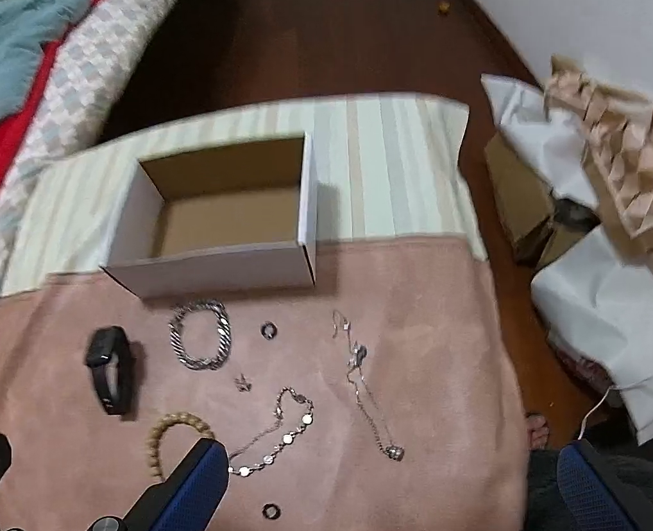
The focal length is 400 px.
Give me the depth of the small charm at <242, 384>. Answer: 312mm.
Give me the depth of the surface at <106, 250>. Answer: 308mm.
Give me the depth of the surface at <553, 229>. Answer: 650mm.
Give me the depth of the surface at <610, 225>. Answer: 582mm.
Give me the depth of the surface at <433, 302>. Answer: 329mm.
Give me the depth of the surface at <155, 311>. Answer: 354mm.
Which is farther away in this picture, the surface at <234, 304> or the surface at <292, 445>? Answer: The surface at <234, 304>.
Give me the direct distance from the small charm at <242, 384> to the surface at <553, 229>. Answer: 618mm.
